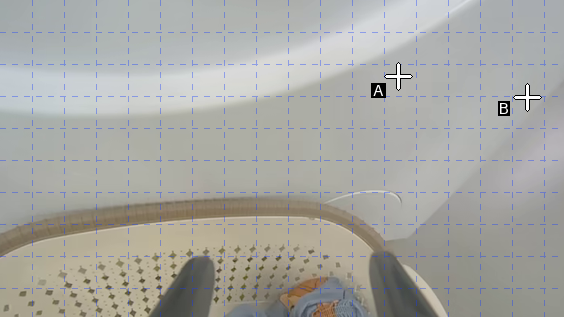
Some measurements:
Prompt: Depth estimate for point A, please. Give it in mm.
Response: 233

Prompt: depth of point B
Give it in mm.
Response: 280

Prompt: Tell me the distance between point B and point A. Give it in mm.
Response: 117

